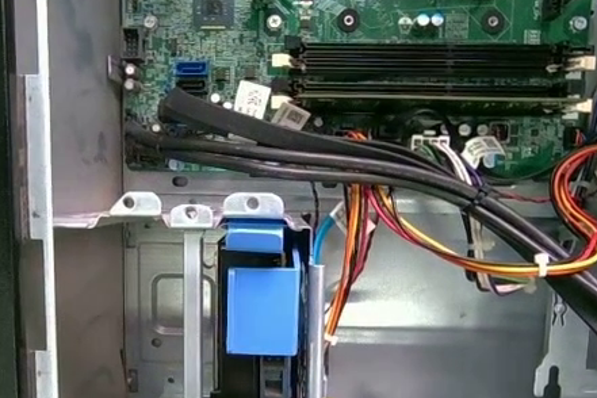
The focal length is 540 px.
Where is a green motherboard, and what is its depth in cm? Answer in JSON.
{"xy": [190, 10], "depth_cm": 28.2}
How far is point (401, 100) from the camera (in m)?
0.248
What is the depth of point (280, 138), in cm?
21.9
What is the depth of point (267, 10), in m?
0.280
